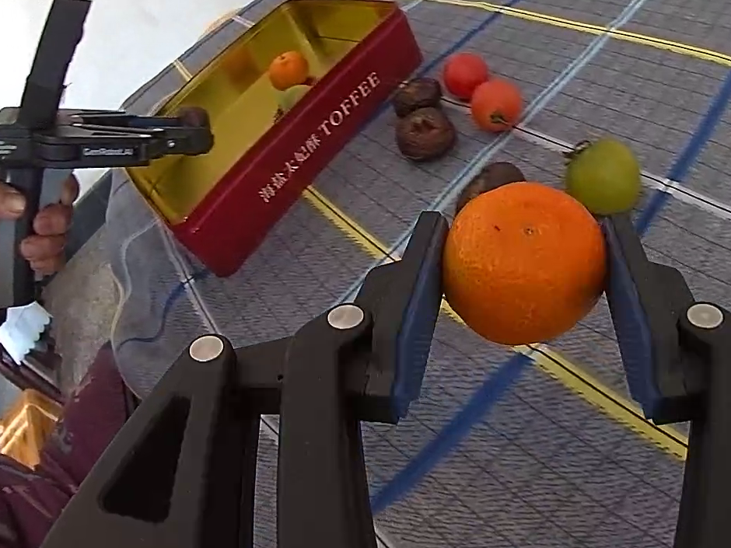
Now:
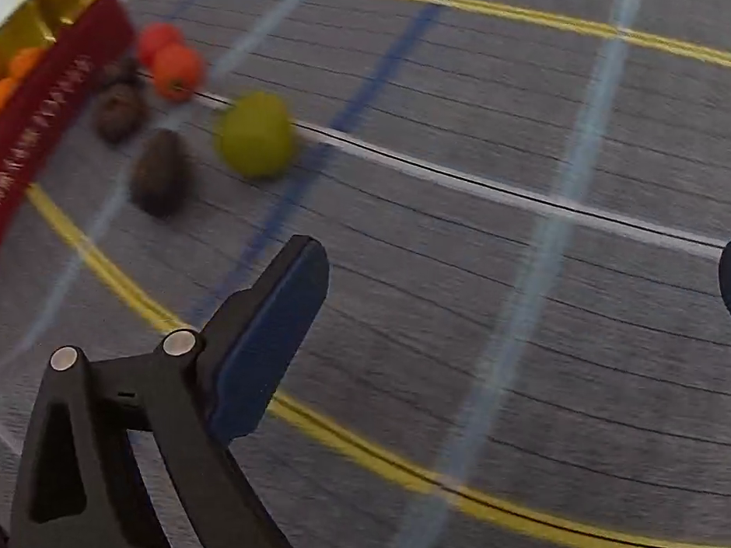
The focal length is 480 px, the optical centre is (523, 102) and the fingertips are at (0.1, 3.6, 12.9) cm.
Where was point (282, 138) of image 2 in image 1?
[634, 185]
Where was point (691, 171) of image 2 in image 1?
out of view
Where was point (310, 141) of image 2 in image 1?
[646, 187]
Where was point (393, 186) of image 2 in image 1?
[724, 234]
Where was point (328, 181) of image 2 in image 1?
[666, 224]
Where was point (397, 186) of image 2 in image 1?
[727, 234]
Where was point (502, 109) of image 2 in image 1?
out of view
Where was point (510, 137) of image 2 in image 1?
out of view
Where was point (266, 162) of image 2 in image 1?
[617, 204]
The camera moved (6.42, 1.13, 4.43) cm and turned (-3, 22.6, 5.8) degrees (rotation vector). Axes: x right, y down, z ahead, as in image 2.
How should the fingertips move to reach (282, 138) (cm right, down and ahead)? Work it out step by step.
Same point in image 1: (634, 185)
Lens distortion: too large to triangulate
Depth ≈ 17.7 cm
Right of the camera ≈ -9.8 cm
Down from the camera ≈ 1.4 cm
Offset = (right, down, depth) - fingertips = (-9.8, 1.4, 17.7) - (0.1, 3.6, 12.9) = (-9.9, -2.2, 4.8) cm
Would the fingertips close on that exact spot? no
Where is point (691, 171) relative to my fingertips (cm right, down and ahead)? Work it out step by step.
Same point in image 1: out of view, so can't triangulate
Depth ≈ 18.7 cm
Right of the camera ≈ 6.9 cm
Down from the camera ≈ 2.8 cm
Offset = (right, down, depth) - fingertips = (6.9, 2.8, 18.7) - (0.1, 3.6, 12.9) = (6.8, -0.8, 5.8) cm
Would the fingertips close on that exact spot? no
